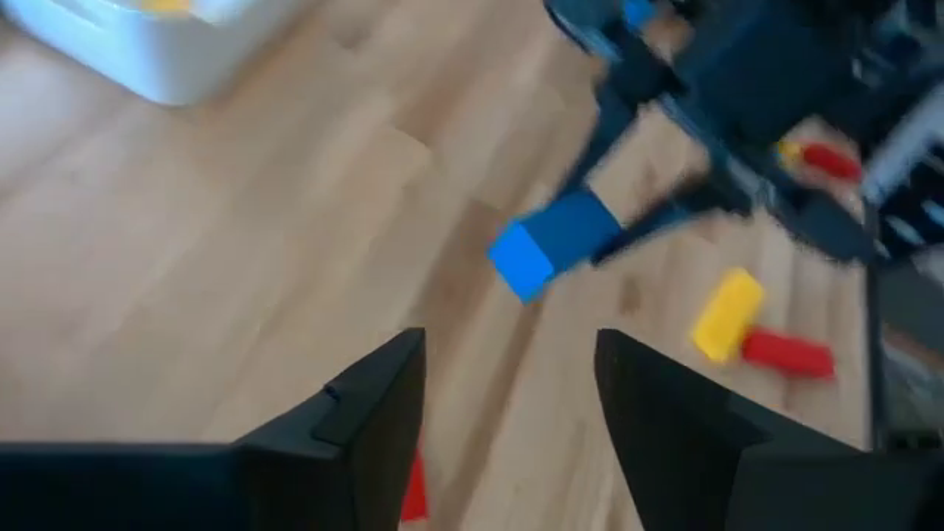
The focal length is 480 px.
Question: If I drag the blue bar block located at 587,223 straight away from the red block located at 801,359, which way does it move in the image, left or right?
A. left
B. right
Answer: A

Question: Should a rope on the white bin located at 171,53 be pulled rightwards to centre it in the frame?
A. yes
B. no
Answer: A

Question: Someone behind the camera has a finger on the red block located at 801,359. Should I tell them to slide it right or left to reach the blue bar block located at 587,223?
A. left
B. right
Answer: A

Question: Viewed in portrait after a clockwise quarter-turn, does the white bin located at 171,53 lie toward the bottom or top?
A. bottom
B. top
Answer: B

